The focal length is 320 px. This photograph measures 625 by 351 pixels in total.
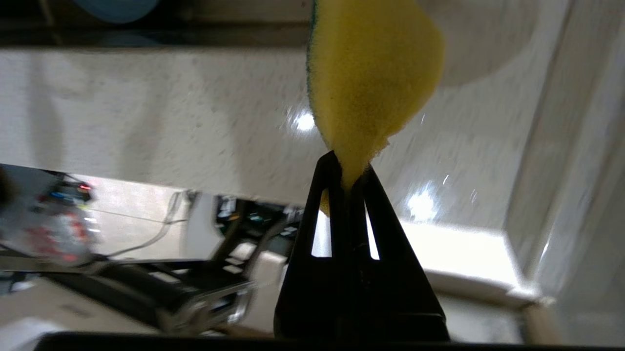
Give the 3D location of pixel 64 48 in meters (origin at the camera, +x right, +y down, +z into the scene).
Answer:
(-0.188, -0.097, 0.235)

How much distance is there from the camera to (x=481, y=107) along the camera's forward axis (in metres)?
0.16

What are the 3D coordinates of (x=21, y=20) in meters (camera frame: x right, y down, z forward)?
(-0.231, -0.124, 0.248)

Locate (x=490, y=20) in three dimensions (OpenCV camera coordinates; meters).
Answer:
(0.084, -0.075, 0.149)

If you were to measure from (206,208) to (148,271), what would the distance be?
49.5 centimetres

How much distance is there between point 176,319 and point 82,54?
1.189 ft

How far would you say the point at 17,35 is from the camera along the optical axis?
0.25 metres

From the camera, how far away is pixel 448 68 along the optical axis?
0.534ft

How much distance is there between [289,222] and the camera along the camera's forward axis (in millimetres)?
1071

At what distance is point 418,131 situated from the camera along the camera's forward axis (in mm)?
177

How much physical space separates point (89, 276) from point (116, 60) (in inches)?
16.26

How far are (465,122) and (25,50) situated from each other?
1.065ft

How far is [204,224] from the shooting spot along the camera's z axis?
1077 millimetres

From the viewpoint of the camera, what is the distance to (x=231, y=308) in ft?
2.31

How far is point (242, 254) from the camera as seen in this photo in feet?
3.02

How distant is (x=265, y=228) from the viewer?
101.9 centimetres
